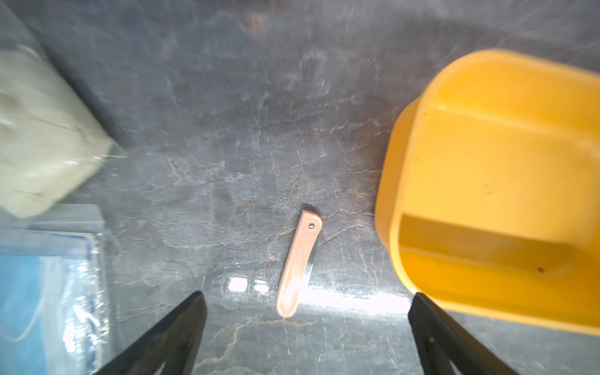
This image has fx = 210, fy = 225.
depth of the spot at (417, 253)
(in centimeters)
20.2
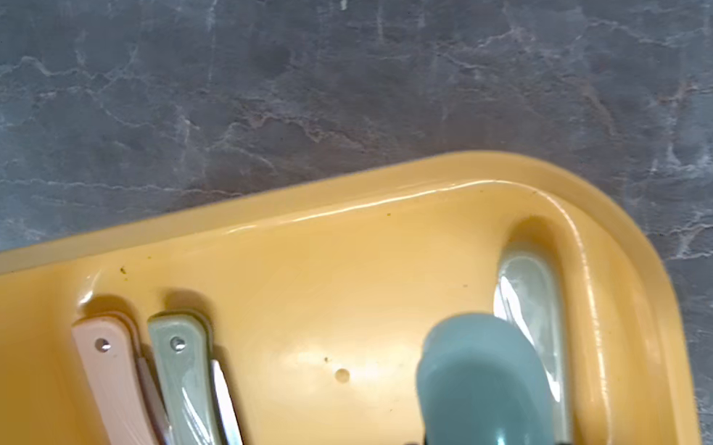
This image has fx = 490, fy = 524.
depth of the spot at (685, 15)
(in centimeters)
14.0
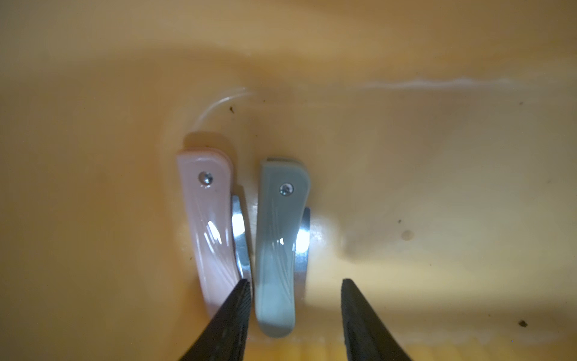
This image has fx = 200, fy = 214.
depth of the spot at (523, 164)
(in centimeters)
9.0
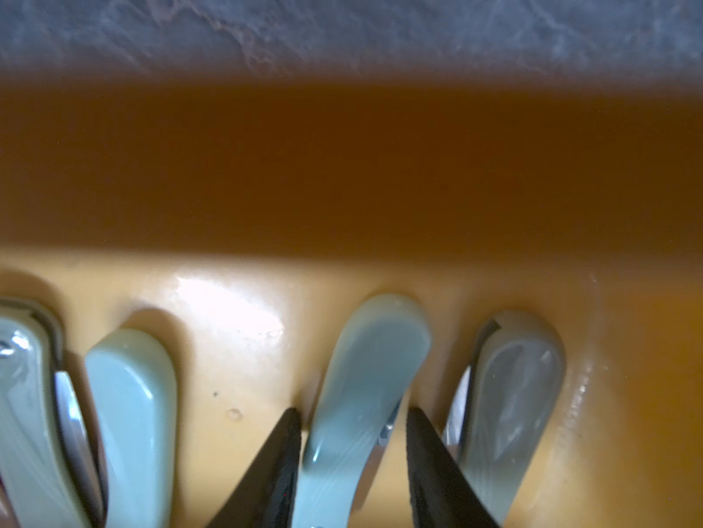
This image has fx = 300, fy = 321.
depth of the spot at (548, 455)
(in centimeters)
9.9
